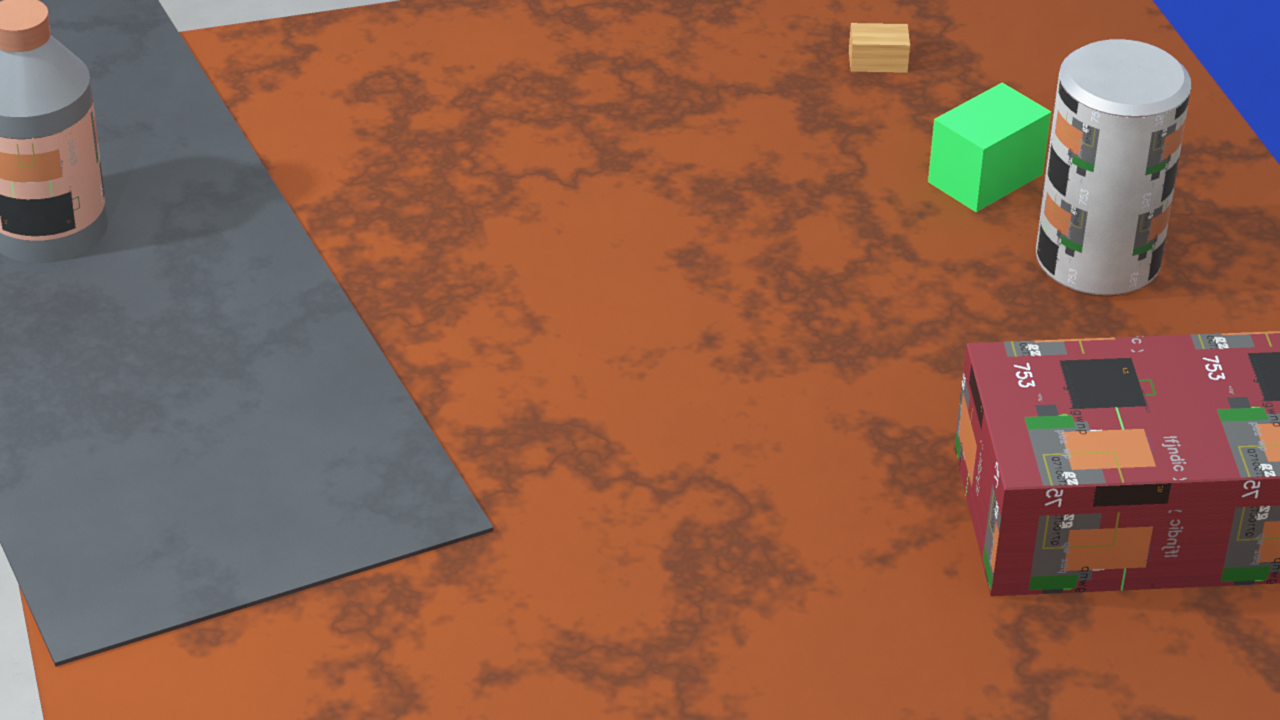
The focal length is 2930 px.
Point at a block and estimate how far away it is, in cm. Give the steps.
Location: (879, 47)
Opposite edges: (849, 47), (909, 48)
Size in the image = √((909 - 849)² + (48 - 47)²) = 60 px
Real size ≈ 3.4 cm
Depth = focal length · real size / size in the image = 2930 · 3.4 / 60 = 166.0 cm
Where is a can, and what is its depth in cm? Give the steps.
Location: (1112, 166)
Opposite edges: (1089, 294), (1131, 40)
Size in the image = √((1131 - 1089)² + (294 - 40)²) = 257 px
Real size ≈ 13.4 cm
Depth = focal length · real size / size in the image = 2930 · 13.4 / 257 = 152.8 cm
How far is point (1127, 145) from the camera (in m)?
1.463
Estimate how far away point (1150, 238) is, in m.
1.509
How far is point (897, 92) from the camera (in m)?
1.670
